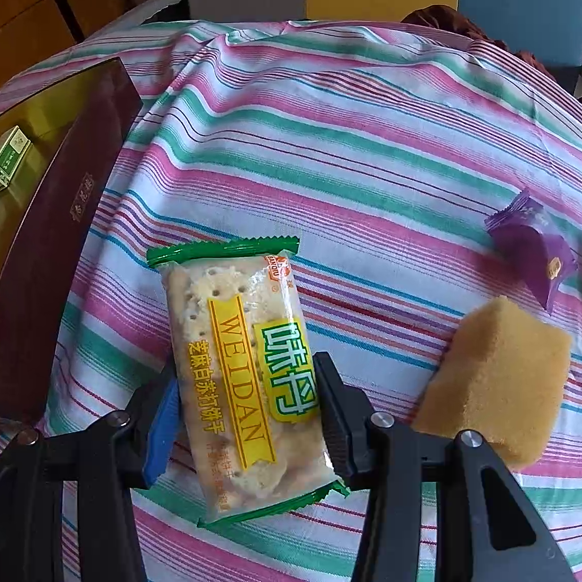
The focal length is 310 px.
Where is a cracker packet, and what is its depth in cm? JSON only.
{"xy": [243, 354], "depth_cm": 10.0}
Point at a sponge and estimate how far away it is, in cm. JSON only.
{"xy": [498, 382], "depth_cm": 8.0}
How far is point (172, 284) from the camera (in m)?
0.109
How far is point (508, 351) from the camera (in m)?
0.085
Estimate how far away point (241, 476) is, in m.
0.086
